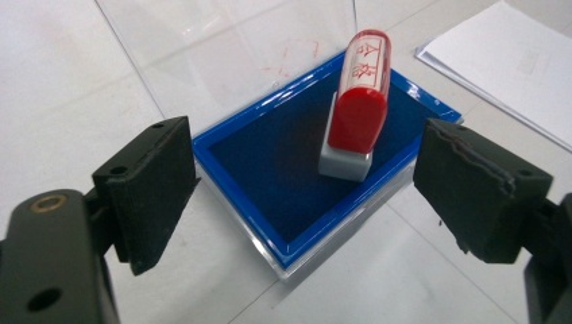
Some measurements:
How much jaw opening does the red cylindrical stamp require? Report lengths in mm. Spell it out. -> seventeen millimetres
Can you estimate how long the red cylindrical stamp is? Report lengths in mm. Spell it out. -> fifty millimetres
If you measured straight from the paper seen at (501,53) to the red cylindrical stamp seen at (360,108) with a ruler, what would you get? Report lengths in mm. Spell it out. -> one hundred eighty-four millimetres
